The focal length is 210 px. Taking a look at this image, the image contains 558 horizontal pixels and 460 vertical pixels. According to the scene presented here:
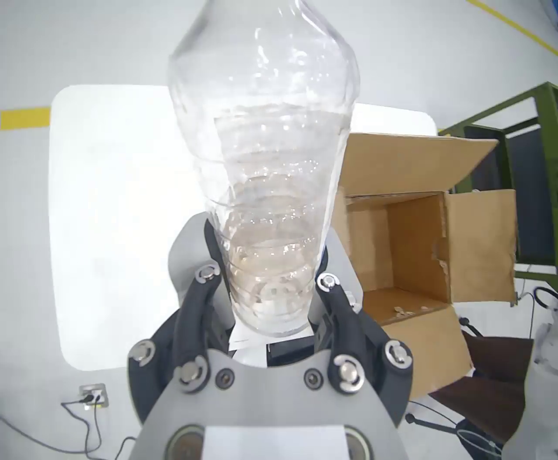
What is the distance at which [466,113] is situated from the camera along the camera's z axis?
1511mm

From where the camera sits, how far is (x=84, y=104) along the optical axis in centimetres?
39.9

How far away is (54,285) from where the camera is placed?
38.0cm

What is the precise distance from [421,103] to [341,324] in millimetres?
1920

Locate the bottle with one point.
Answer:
(266, 174)

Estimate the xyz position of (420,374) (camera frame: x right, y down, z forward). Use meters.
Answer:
(0.258, 0.248, 0.339)

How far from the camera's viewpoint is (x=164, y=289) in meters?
0.431

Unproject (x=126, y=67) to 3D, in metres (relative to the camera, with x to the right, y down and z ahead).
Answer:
(-0.716, -0.806, 0.951)

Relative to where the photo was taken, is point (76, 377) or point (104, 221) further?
point (76, 377)

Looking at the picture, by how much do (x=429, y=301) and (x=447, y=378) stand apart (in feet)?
0.478

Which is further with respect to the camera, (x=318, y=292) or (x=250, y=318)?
(x=250, y=318)

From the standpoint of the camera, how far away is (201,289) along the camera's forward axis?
0.277 feet

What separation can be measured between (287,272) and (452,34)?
2.663 m

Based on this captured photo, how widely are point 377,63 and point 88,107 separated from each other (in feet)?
5.397

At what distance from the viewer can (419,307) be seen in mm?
407

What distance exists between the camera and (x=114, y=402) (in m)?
0.890

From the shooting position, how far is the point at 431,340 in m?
0.365

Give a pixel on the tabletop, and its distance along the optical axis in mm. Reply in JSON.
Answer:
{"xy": [109, 209], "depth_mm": 408}

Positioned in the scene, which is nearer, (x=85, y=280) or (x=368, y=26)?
(x=85, y=280)
